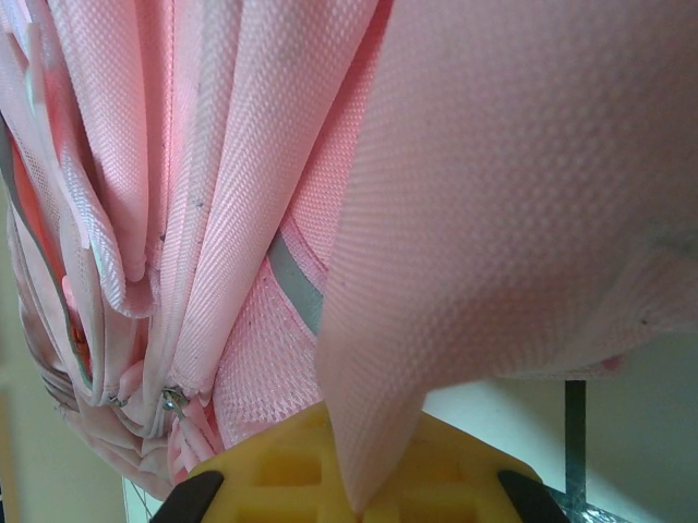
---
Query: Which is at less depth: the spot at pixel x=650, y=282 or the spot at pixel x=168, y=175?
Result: spot at pixel x=650, y=282
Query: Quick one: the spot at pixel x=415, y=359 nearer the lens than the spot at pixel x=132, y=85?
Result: yes
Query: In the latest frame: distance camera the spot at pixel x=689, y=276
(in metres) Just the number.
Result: 0.06
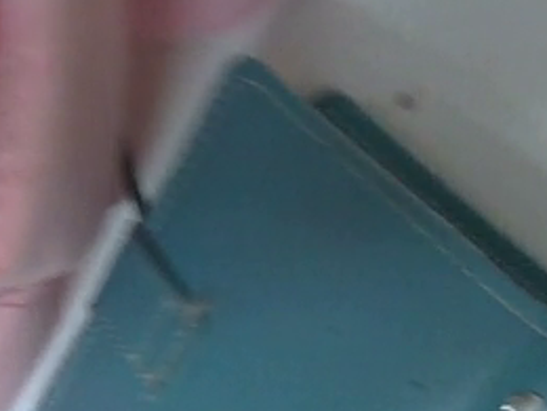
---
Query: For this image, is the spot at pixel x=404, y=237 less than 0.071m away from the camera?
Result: no
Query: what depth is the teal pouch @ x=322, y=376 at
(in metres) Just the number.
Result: 0.14
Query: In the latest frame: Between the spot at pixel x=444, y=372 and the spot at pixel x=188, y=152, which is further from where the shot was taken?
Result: spot at pixel x=188, y=152
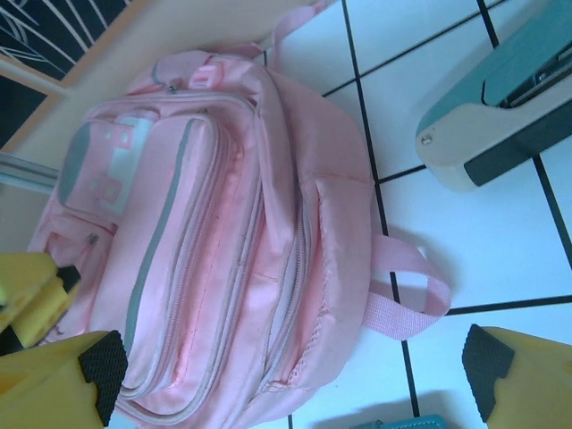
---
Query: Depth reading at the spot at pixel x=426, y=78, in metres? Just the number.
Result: 0.26
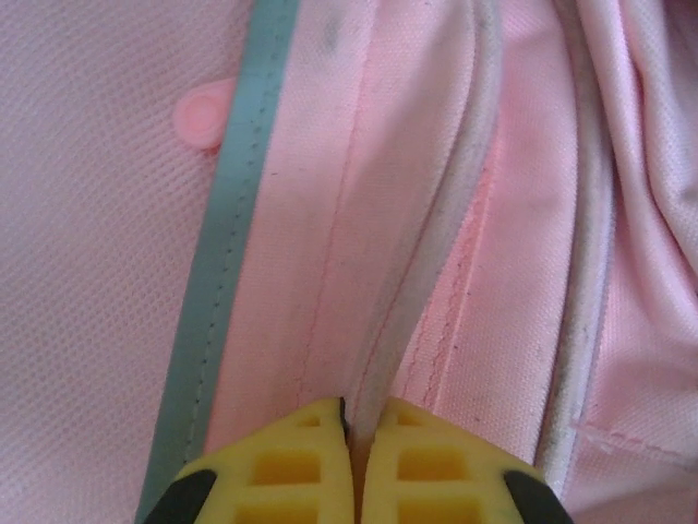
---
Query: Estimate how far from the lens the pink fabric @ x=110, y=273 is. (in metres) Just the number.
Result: 0.09
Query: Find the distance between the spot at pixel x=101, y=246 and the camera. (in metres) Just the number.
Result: 0.09
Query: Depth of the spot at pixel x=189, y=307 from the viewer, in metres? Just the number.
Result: 0.09
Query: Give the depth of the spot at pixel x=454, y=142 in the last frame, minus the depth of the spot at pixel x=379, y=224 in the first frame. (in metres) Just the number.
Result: 0.02
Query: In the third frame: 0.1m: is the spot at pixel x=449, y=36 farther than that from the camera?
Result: yes
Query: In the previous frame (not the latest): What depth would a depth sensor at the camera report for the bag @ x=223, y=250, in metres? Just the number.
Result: 0.24
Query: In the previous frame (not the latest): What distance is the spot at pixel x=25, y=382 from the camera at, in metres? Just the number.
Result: 0.06
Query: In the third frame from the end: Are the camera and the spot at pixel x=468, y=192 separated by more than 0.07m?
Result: yes
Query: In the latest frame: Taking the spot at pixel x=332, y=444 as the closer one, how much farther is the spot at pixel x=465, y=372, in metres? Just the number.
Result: 0.03
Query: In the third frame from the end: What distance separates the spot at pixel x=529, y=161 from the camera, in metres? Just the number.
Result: 0.14
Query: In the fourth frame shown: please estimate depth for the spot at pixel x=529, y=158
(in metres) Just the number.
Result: 0.10
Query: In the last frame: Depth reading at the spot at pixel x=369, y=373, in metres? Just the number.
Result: 0.08
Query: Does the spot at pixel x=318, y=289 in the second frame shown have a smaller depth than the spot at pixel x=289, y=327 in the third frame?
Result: yes
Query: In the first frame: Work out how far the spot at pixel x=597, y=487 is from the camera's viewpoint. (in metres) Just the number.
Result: 0.09
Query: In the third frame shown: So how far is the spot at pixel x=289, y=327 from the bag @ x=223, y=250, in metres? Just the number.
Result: 0.07
